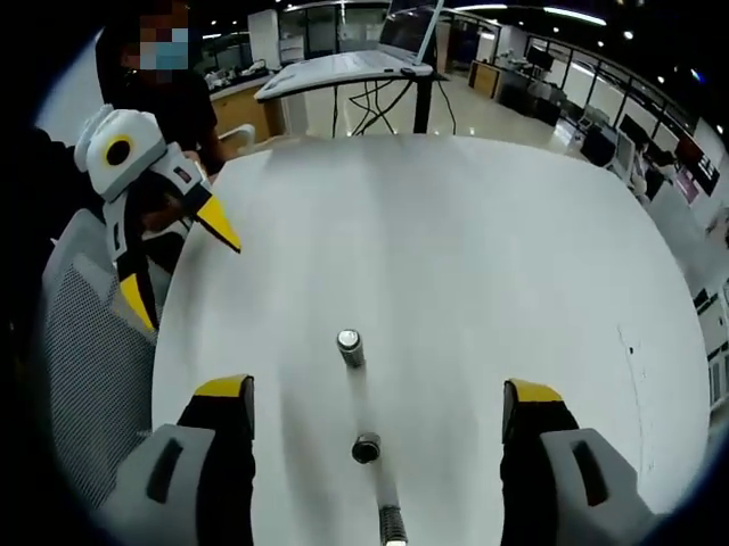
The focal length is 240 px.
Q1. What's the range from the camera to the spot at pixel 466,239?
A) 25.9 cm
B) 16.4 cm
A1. A)

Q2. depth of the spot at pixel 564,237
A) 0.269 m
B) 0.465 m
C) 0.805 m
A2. A)

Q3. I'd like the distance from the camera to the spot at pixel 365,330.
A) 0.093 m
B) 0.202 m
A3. B)

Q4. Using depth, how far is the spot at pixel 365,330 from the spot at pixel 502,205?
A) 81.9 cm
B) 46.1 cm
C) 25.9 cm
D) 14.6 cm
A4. C)

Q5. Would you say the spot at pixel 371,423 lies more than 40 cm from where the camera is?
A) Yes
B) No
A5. B)

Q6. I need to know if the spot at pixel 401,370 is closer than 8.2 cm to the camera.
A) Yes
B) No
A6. B)

